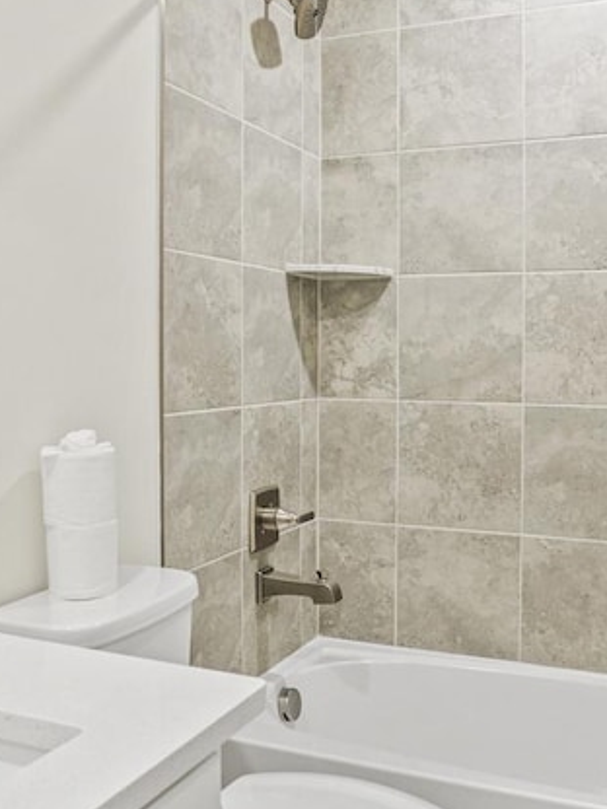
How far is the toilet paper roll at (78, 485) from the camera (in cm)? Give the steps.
Edges: (79, 431), (79, 527)
Real size ≈ 15.0 cm
Size in pixels = 527 − 431 = 96 px
Focal length ≈ 980 px
Distance = focal length × real size / size in pixels = 980 × 15.0 / 96 = 153.1 cm
